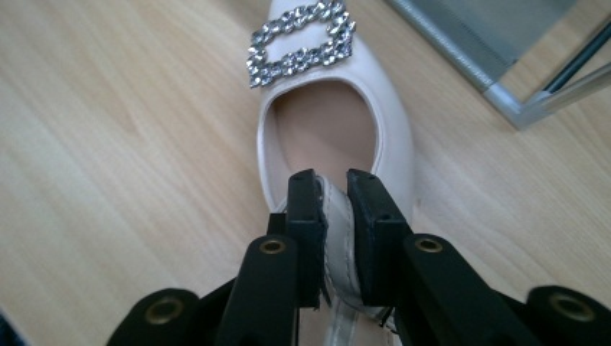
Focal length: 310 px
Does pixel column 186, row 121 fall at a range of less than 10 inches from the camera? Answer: Yes
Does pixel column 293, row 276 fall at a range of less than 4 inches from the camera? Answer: Yes
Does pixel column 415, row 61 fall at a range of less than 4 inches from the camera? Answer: No
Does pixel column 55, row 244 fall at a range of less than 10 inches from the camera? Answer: Yes
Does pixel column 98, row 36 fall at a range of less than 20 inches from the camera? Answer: Yes
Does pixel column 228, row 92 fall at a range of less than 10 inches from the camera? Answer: Yes
